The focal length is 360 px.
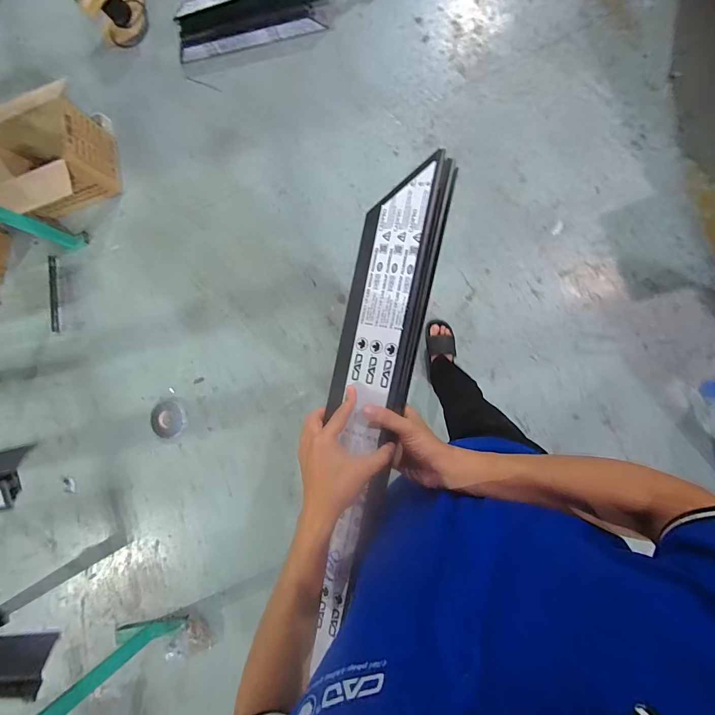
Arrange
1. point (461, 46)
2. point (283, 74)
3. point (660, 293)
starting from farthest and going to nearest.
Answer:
point (283, 74), point (461, 46), point (660, 293)

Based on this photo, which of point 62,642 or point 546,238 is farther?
point 62,642

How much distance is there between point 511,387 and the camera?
138.7 centimetres

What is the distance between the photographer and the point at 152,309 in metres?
1.789

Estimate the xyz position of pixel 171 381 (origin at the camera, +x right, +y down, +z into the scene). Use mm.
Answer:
(-922, 117, 1781)

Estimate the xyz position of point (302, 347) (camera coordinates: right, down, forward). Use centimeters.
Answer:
(-25.0, -4.7, 163.1)

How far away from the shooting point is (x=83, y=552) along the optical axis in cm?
188.4

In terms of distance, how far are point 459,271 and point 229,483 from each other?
1.401m

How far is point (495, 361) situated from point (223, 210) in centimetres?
147.4

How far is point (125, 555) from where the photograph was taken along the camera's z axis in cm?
182.8

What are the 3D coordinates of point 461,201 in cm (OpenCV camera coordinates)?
(43.5, -65.4, 150.2)

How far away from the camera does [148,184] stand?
6.205 feet

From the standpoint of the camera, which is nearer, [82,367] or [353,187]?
[353,187]

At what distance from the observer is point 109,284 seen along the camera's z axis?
6.119 ft

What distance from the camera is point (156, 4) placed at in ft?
6.168

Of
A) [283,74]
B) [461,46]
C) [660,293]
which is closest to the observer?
[660,293]

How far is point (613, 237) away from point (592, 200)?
6.41 inches

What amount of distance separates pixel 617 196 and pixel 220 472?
2023 millimetres

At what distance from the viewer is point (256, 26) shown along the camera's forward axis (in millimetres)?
1776

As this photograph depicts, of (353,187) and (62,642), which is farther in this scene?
(62,642)

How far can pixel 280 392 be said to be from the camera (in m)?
1.630

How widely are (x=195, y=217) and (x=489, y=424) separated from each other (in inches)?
68.98

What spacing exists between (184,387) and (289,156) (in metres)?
1.238
